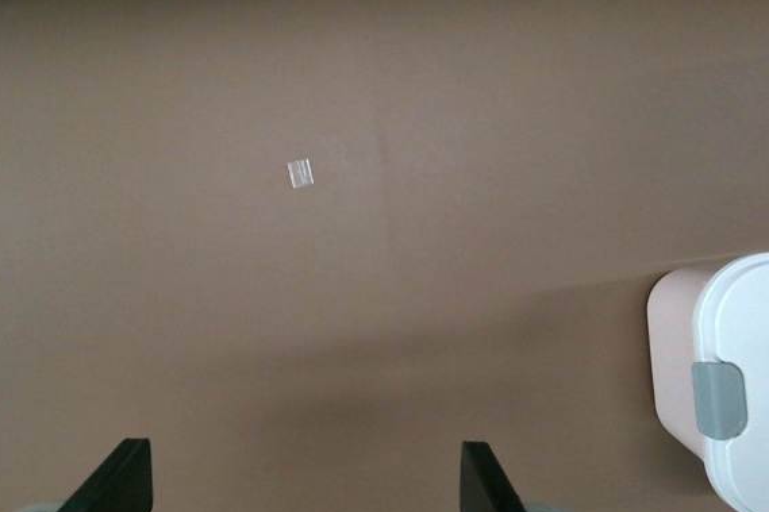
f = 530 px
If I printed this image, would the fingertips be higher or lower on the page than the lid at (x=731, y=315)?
Lower.
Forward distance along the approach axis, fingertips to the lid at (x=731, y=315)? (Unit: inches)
About 11 in.
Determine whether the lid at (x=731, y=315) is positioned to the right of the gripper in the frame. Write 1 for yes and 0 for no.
1
